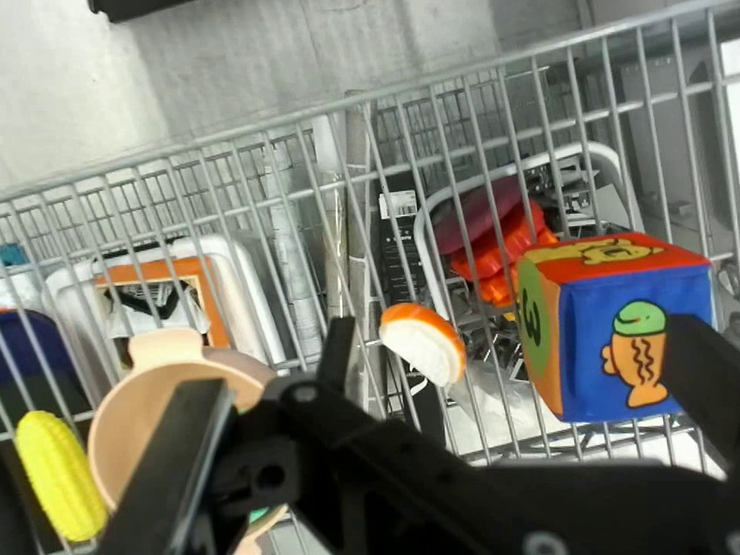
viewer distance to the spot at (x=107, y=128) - 1110 millimetres.
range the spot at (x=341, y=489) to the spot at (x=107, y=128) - 1165 millimetres.
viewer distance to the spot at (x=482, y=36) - 1004 millimetres.
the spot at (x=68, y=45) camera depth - 1072 millimetres.
